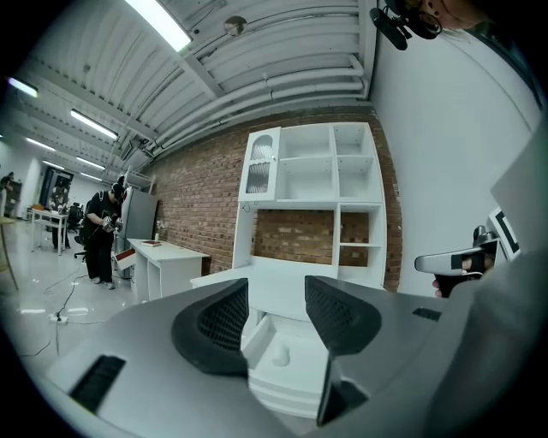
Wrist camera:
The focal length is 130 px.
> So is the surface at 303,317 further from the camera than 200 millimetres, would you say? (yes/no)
Yes.
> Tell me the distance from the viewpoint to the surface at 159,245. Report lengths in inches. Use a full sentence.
The camera sees the surface at 159,245 at a depth of 48.9 inches.
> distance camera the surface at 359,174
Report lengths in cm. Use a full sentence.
The surface at 359,174 appears at a camera distance of 91.0 centimetres.
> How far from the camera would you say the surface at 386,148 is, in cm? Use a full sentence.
The range from the camera to the surface at 386,148 is 91.9 centimetres.
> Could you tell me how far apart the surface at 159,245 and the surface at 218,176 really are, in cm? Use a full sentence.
The 3D distance between the surface at 159,245 and the surface at 218,176 comes to 111.9 centimetres.
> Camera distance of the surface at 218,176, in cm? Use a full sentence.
The depth of the surface at 218,176 is 144.8 centimetres.
